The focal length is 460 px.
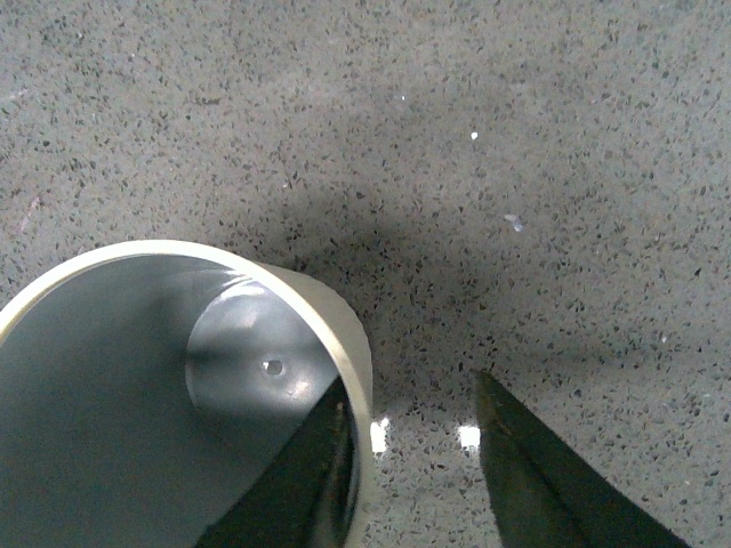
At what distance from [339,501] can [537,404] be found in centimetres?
11.5

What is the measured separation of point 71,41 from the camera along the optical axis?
0.646ft

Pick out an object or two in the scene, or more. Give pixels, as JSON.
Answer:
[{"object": "cup", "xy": [137, 377]}]

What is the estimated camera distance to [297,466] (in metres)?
0.069

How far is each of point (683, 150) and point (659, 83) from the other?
0.091 feet

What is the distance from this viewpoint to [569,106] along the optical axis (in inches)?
6.99

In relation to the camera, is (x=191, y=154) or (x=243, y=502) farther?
(x=191, y=154)

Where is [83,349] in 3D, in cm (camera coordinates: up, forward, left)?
(-1.7, 11.1, 6.9)

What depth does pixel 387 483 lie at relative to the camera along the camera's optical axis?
175 mm

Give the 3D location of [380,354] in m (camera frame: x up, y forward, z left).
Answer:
(-0.029, 0.178, -0.006)

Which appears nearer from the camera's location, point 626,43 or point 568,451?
point 568,451

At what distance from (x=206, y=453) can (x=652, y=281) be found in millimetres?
178

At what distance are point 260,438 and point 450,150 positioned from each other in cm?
13.6

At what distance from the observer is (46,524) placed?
0.316 feet

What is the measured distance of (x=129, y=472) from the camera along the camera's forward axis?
125 mm

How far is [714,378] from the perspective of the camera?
0.550ft

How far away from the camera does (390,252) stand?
0.180 m

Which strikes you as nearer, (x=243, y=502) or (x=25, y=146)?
(x=243, y=502)
